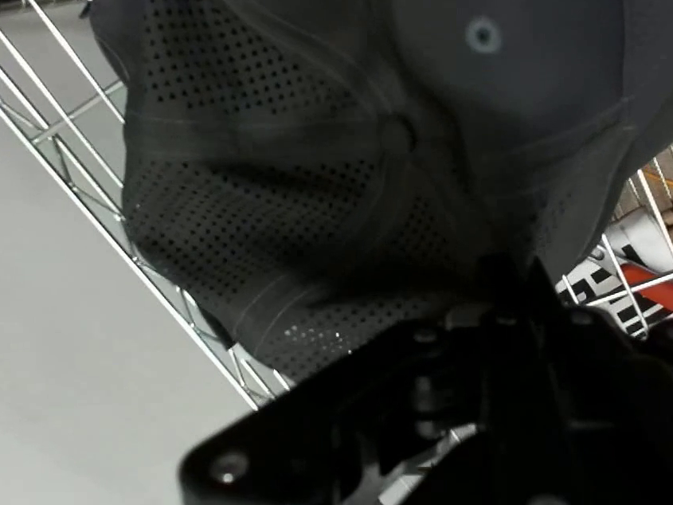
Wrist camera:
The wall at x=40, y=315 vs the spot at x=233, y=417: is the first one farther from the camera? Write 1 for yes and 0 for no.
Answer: 0
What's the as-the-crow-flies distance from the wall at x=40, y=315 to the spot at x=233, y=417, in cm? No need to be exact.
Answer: They're about 26 cm apart.
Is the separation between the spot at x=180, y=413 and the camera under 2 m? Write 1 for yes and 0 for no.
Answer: 1
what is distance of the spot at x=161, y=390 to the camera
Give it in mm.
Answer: Maybe 720 mm.
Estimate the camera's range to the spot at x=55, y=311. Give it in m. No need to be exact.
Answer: It's 0.68 m away.
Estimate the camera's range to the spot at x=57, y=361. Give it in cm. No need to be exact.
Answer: The depth is 65 cm.
